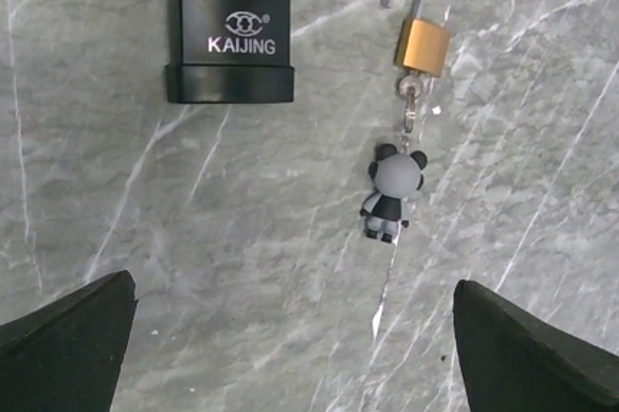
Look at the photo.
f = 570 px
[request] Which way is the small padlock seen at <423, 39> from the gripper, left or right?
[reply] Right
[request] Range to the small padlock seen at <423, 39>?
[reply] 31.3 centimeters
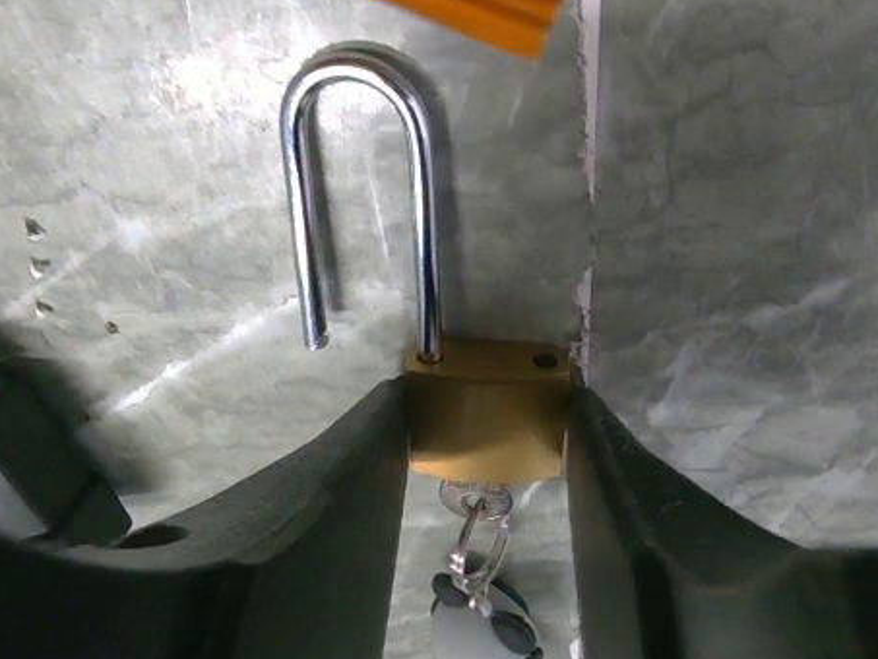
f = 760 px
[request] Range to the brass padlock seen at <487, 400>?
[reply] 13.6 centimeters
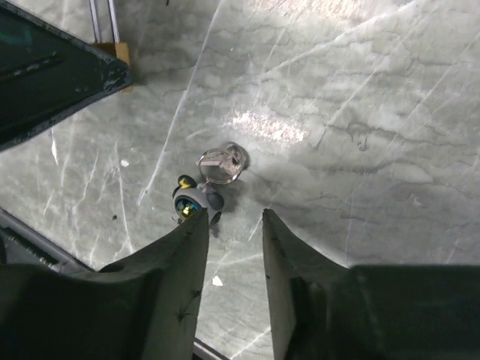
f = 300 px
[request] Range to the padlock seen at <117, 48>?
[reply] 15.8 centimeters
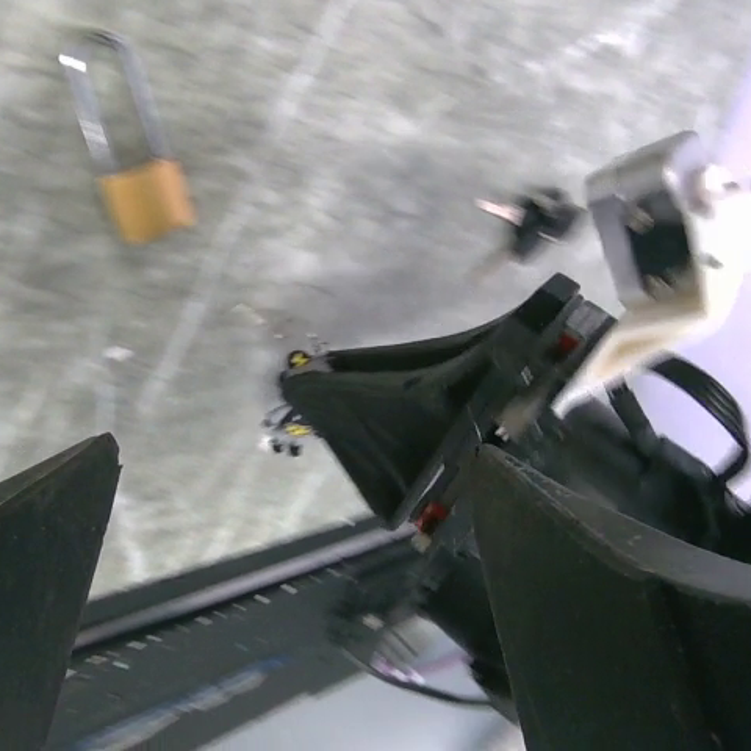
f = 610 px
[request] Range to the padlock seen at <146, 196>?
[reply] 23.5 centimeters
